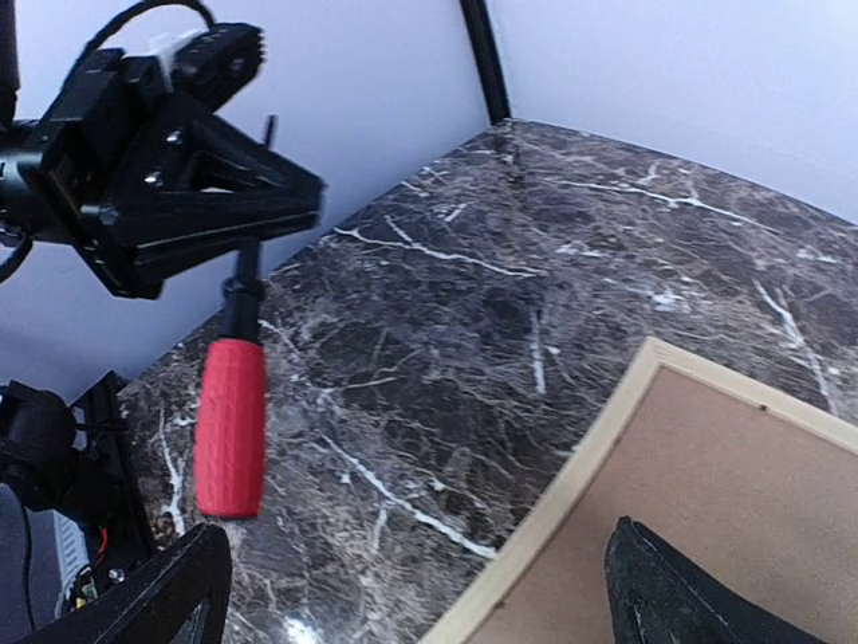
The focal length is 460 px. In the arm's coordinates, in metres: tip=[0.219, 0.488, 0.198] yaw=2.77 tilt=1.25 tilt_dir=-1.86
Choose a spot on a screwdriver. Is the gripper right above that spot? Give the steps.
Screwdriver: at (231, 421)
Where the gripper would land: (495, 634)
Error right in the image ~ -0.058 m
Error up in the image ~ 0.043 m
Image right, in the arm's axes = (cos(yaw), sin(yaw)) = (cos(2.77), sin(2.77)) = (-0.932, 0.363)
Image up, in the arm's axes = (-sin(yaw), cos(yaw)) = (-0.363, -0.932)
Move = error right * image right + error up * image up = -0.058 * (-0.932, 0.363) + 0.043 * (-0.363, -0.932) = (0.038, -0.061) m
Target = tip + move = (0.219, 0.488) + (0.038, -0.061) = (0.257, 0.427) m
Distance to move = sqrt(0.038**2 + (-0.061)**2) = 0.072 m
Lined up (within 0.02 m)? 0.072 >= 0.02, so no
